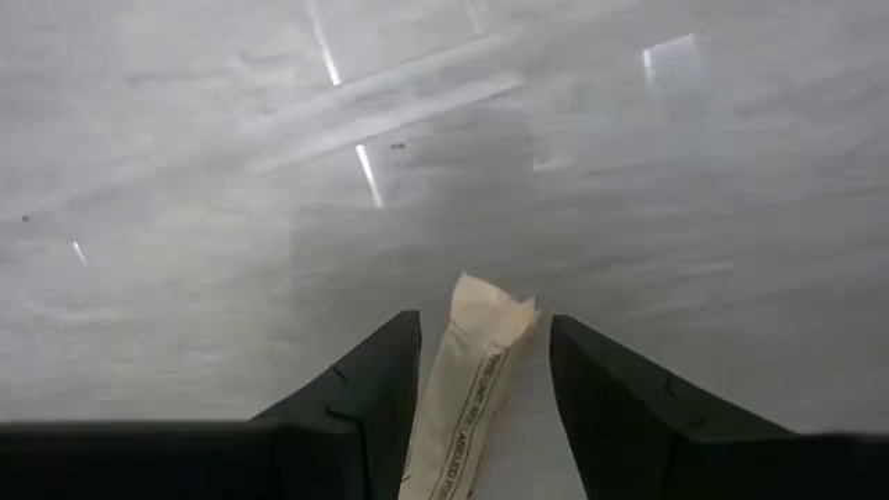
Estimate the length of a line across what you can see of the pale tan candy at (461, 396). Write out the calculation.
True span ≈ 2.0 cm
Opposite edges: (428, 385), (497, 408)
Apparent span = √((497 - 428)² + (408 - 385)²) = 73 px
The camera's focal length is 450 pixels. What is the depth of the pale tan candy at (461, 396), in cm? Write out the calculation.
Depth = focal length × true span / apparent span = 450 × 2.0 / 73 = 12.3 cm
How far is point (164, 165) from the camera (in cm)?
12.9
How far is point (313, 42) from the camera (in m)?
0.120
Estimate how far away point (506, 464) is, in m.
0.140
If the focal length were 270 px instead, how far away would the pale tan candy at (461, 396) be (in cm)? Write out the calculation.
Depth = focal length × true span / apparent span = 270 × 2.0 / 73 = 7.4 cm
